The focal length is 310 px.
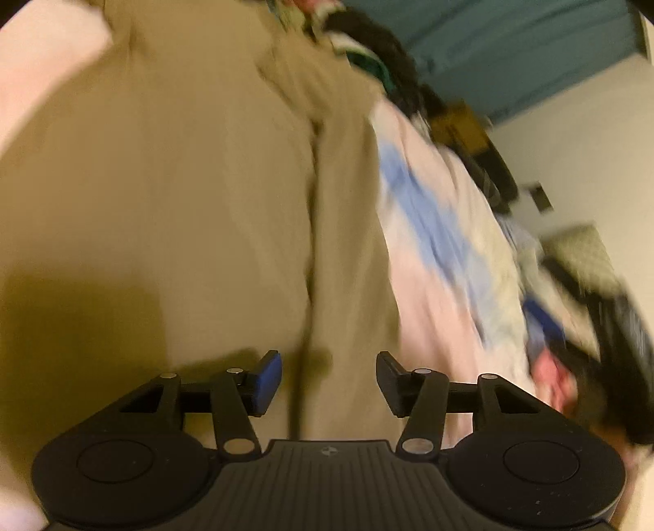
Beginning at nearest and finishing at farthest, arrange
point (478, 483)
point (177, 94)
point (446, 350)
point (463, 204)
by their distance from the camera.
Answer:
point (478, 483), point (177, 94), point (446, 350), point (463, 204)

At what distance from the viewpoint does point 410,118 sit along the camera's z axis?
1.058 metres

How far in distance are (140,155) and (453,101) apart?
1.882 meters

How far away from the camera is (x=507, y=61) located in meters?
1.146

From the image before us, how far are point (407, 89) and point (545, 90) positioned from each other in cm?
119.7

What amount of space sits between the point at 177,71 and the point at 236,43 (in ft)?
0.339

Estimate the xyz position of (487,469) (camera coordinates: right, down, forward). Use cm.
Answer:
(3.2, 3.7, 4.8)

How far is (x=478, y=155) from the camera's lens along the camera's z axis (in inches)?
57.79

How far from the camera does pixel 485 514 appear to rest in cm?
3.8

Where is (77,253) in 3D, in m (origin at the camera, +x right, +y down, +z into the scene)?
(-0.116, -0.015, 0.102)

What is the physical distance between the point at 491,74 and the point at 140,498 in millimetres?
2000

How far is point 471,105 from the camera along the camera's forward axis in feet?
4.887

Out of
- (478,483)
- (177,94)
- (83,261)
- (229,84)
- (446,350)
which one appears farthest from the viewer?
(446,350)

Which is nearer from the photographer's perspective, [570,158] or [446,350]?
[446,350]

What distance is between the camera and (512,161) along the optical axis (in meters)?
1.523

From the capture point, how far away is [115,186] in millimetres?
123

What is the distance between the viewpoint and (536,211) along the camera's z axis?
1394mm

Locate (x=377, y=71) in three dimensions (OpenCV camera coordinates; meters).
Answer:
(0.168, -0.780, 0.893)

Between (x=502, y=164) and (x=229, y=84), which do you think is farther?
(x=502, y=164)

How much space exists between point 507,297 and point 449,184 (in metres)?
0.301

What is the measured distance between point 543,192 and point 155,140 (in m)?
1.845

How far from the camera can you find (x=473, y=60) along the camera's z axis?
1177mm

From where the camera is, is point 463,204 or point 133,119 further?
point 463,204
